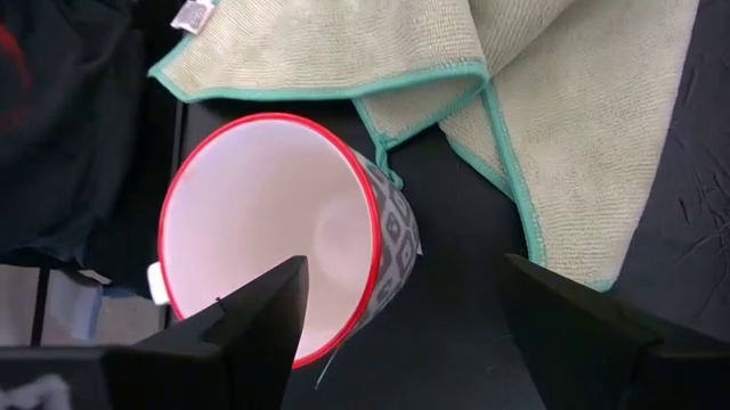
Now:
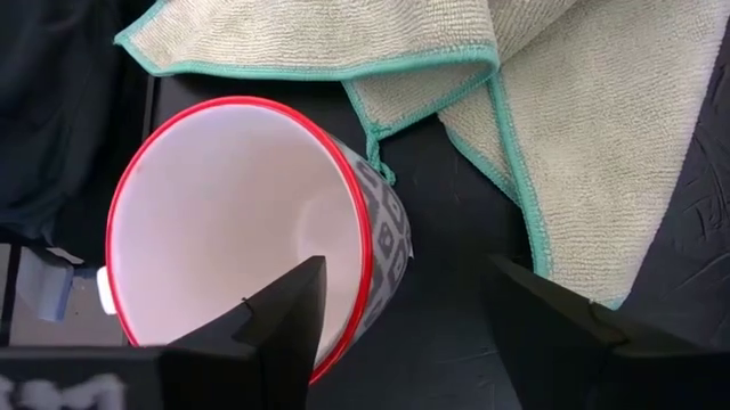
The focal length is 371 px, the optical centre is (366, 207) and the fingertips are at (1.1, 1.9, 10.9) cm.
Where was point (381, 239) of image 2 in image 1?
[389, 226]
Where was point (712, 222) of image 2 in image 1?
[694, 209]
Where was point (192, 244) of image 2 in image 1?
[227, 244]
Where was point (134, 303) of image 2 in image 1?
[183, 293]
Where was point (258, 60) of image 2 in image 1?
[276, 84]
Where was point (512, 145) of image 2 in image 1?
[507, 148]
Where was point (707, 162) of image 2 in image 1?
[686, 157]
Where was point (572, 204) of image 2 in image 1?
[561, 197]
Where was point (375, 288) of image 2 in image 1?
[386, 264]
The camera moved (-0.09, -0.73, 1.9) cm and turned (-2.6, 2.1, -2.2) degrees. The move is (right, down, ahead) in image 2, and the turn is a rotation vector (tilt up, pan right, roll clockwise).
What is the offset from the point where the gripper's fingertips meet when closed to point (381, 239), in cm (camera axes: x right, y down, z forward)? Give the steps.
In image 1: (389, 226)
Lens distortion: small
With the camera's turn undone = (389, 226) rotated by (2.6, -2.1, 2.2) degrees = (375, 210)
Shift in y = 210 − 239 = -29 px
Pixels from centre = 210 − 207 = 3 px
Depth = (focal length × move down − pixels from centre × move ahead) ÷ shift = (371 × (-0.73) − 3 × 1.9) ÷ (-29) = (-270.83 − 5.7) ÷ (-29) = -276.53 ÷ (-29) = 9.5 cm
Right of the camera = (x − centre x) × depth ÷ focal length = (381 − 366) × 9.5 ÷ 371 = 0.4 cm
Down from the camera = (y − centre y) × depth ÷ focal length = (239 − 207) × 9.5 ÷ 371 = 0.8 cm
Offset = (right, down, depth) − fingertips = (0.4, 0.8, 9.5) − (1.1, 1.9, 10.9) = (-0.7, -1.1, -1.4) cm
Would the fingertips close on that exact spot? maybe
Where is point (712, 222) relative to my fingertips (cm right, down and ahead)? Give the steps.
In image 1: (694, 209)
Lens distortion: small
With the camera's turn undone = (694, 209) rotated by (2.6, -2.1, 2.2) degrees = (671, 204)
Shift in x = 671 − 712 = -41 px
Pixels from centre = 671 − 366 = 305 px
Depth = (focal length × move right − pixels from centre × move ahead) ÷ shift = (371 × (-0.09) − 305 × 1.9) ÷ (-41) = (-33.39 − 579.5) ÷ (-41) = -612.89 ÷ (-41) = 14.9 cm
Right of the camera ≈ 14.1 cm
Down from the camera ≈ 0.6 cm
Offset = (right, down, depth) − fingertips = (14.1, 0.6, 14.9) − (1.1, 1.9, 10.9) = (13.0, -1.3, 4.0) cm
Would the fingertips close on that exact spot? no
